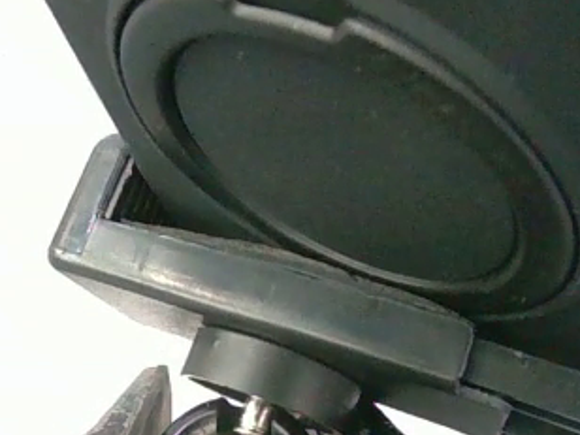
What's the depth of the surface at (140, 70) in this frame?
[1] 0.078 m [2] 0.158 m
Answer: 1
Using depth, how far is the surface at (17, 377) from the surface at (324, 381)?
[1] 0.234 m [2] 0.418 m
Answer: 1
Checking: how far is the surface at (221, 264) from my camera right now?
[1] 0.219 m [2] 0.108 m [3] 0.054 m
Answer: 2
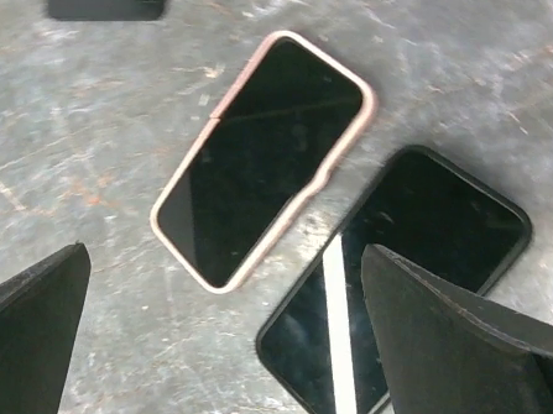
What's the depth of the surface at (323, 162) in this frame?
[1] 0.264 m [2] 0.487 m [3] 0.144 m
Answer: 1
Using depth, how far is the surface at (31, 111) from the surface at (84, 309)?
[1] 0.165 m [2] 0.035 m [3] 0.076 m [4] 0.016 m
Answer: 1
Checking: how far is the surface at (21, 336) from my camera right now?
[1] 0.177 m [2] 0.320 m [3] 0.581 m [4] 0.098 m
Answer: 4
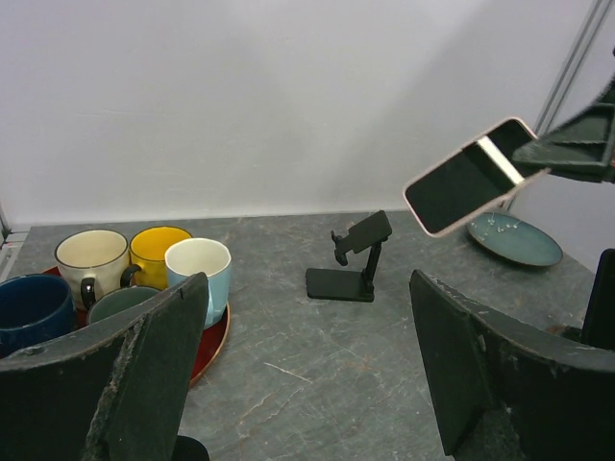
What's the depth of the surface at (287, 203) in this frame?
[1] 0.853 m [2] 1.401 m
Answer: 1
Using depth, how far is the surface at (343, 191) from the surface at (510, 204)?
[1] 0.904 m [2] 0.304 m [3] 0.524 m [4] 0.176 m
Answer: 3
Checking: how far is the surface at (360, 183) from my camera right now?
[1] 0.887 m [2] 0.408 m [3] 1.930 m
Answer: 1
